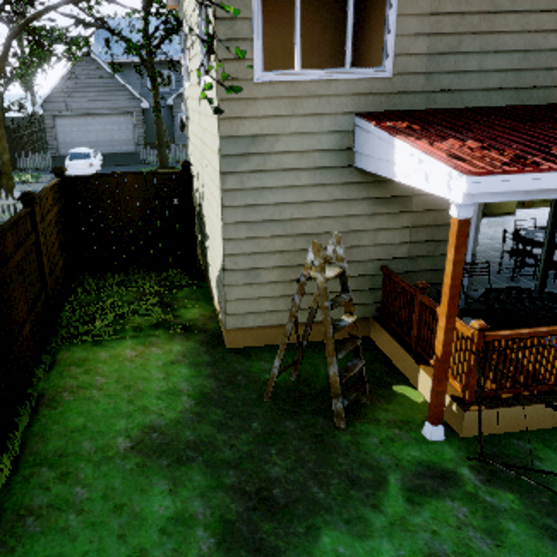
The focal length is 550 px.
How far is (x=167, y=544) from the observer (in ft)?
16.3

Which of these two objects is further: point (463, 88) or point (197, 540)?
point (463, 88)

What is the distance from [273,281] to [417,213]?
2509 millimetres

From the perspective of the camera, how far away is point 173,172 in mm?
12242

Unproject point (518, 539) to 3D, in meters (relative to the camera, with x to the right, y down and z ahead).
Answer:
(2.22, 2.45, 5.24)

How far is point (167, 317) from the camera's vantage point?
10.2 m

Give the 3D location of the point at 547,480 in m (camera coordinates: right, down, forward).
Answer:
(2.84, 2.18, 6.05)

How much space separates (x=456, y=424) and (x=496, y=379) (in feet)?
2.34

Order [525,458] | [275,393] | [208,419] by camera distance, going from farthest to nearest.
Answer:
[275,393]
[208,419]
[525,458]

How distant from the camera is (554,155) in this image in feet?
20.0

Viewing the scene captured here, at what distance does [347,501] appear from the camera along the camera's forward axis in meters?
5.64

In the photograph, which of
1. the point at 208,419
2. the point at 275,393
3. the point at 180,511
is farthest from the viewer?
the point at 275,393

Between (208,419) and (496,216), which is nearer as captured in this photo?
(208,419)

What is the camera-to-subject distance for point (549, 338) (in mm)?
6798

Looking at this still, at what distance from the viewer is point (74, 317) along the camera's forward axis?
33.2 feet

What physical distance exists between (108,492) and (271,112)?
18.1 ft

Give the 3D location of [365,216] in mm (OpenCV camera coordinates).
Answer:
(1318, -938, 8836)

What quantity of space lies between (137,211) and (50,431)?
6.64 m

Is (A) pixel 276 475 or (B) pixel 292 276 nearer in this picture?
(A) pixel 276 475

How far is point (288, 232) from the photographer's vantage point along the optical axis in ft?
28.3

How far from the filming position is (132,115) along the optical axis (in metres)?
34.6

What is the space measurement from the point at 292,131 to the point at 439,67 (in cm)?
229

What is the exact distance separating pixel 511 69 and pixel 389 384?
4.95m
